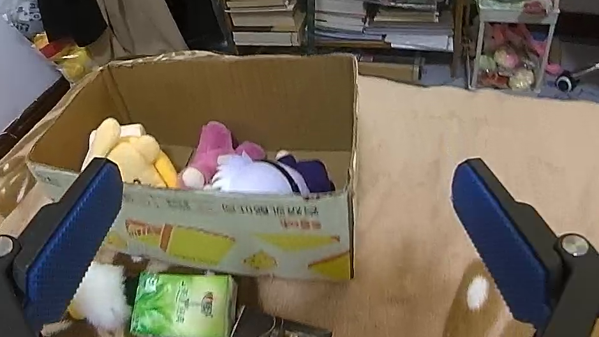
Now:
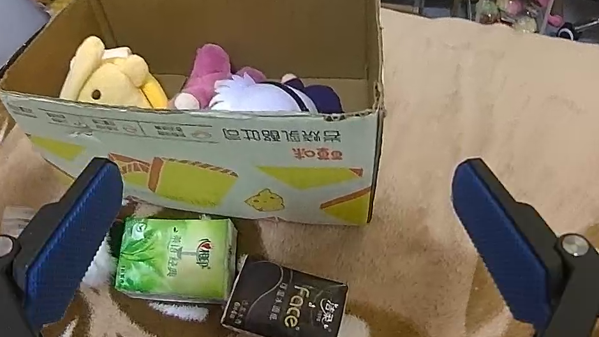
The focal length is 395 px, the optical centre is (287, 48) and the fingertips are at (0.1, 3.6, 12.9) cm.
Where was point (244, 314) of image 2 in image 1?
out of view
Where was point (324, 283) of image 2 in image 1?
[311, 330]
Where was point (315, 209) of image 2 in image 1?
[304, 267]
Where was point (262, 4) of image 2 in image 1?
[259, 87]
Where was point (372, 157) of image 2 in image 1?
[347, 228]
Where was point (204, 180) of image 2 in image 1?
[207, 243]
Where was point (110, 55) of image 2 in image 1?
[125, 133]
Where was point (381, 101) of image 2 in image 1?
[353, 182]
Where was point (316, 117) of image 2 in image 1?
[297, 196]
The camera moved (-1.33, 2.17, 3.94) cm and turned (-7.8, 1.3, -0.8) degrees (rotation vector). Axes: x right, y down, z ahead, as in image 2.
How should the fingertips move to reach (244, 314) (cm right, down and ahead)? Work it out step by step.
In image 1: out of view, so can't triangulate
Depth ≈ 17.7 cm
Right of the camera ≈ -2.3 cm
Down from the camera ≈ 14.4 cm
From the fingertips = (right, down, depth) - fingertips = (-2.3, 14.4, 17.7) - (0.1, 3.6, 12.9) = (-2.4, 10.8, 4.8) cm
Between the fingers? no
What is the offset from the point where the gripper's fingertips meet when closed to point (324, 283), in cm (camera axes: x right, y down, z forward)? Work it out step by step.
In image 1: (311, 330)
Lens distortion: noticeable, but triangulation still works here
With the camera's turn undone = (311, 330) rotated by (7.8, -1.3, 0.8) degrees = (297, 256)
Disparity in x = 297 - 324 = -27 px
Pixels from centre = 297 - 287 = 10 px
Depth = (focal length × move right - pixels from centre × move ahead) / disparity = (395 × (-1.33) - 10 × 3.94) / (-27) = (-525.35 - 39.4) / (-27) = -564.75 / (-27) = 20.9 cm
Right of the camera ≈ 2.3 cm
Down from the camera ≈ 14.3 cm
From the fingertips = (right, down, depth) - fingertips = (2.3, 14.3, 20.9) - (0.1, 3.6, 12.9) = (2.2, 10.7, 8.0) cm
Between the fingers? no
